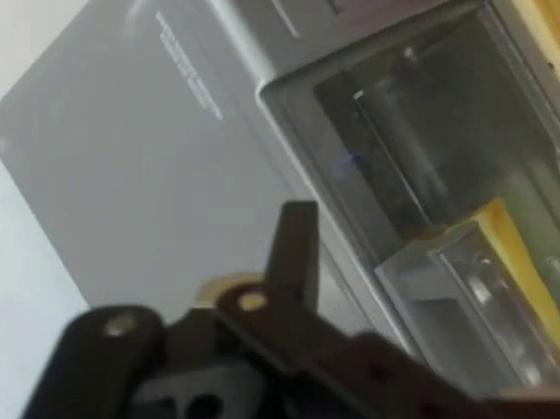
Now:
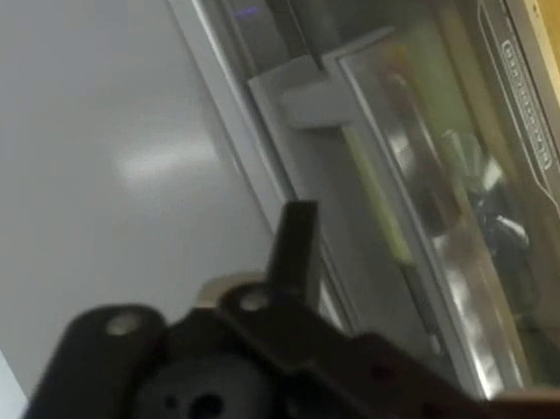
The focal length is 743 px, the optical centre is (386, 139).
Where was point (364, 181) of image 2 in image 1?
[474, 336]
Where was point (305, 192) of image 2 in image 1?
[428, 352]
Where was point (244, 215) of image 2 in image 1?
hidden
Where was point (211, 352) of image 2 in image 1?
on the gripper
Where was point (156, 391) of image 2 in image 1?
on the gripper
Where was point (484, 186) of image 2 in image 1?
out of view
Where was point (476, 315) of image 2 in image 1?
out of view
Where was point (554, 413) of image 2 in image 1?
on the gripper
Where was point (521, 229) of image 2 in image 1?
out of view
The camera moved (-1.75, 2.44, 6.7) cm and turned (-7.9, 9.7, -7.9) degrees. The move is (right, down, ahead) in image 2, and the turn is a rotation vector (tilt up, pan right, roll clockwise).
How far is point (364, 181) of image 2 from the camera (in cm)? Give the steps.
Same point in image 1: (474, 336)
Lens distortion: small
With the camera's turn undone = (474, 336) rotated by (7.9, -9.7, 7.9) degrees = (327, 231)
Parallax in y = 231 - 181 = 50 px
Pixels from centre = 231 - 139 = 92 px
Depth = (focal length * move down - pixels from centre * move ahead) / parallax = (743 * 2.44 - 92 * 6.7) / 50 = (1812.92 - 616.4) / 50 = 1196.52 / 50 = 23.9 cm
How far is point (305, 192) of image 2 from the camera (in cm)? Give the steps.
Same point in image 1: (428, 352)
Lens distortion: small
With the camera's turn undone = (428, 352) rotated by (7.9, -9.7, 7.9) degrees = (280, 241)
Parallax in y = 241 - 192 = 49 px
Pixels from centre = 241 - 139 = 102 px
Depth = (focal length * move down - pixels from centre * move ahead) / parallax = (743 * 2.44 - 102 * 6.7) / 49 = (1812.92 - 683.4) / 49 = 1129.52 / 49 = 23.1 cm
